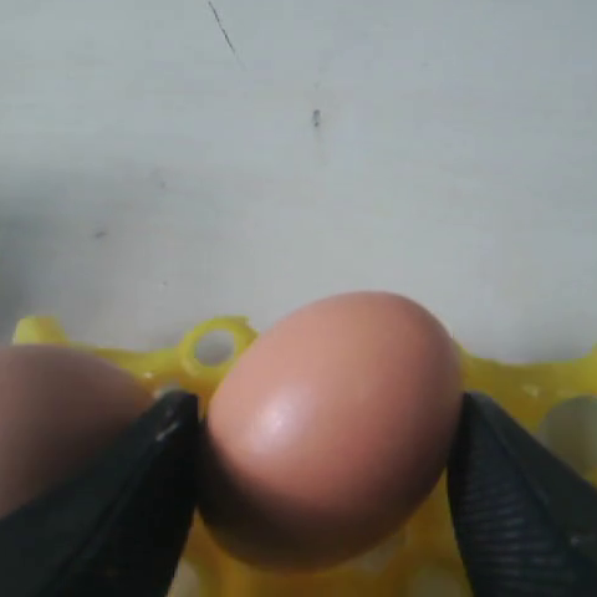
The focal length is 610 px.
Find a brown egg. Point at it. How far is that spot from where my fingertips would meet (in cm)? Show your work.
Where the fingertips would meet: at (329, 434), depth ≈ 12.0 cm
Brown egg: at (331, 422), depth ≈ 9.0 cm
Forward = object depth - fingertip depth = 9.0 - 12.0 = -3.0 cm
Right of the fingertips ≈ 0.0 cm
Down from the fingertips ≈ -1.0 cm
Total distance = √(forward² + right² + down²) = √((-3.0)² + 0.0² + (-1.0)²) = 3.2 cm
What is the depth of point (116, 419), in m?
0.11
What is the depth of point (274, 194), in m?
0.20
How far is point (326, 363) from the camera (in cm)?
9.4
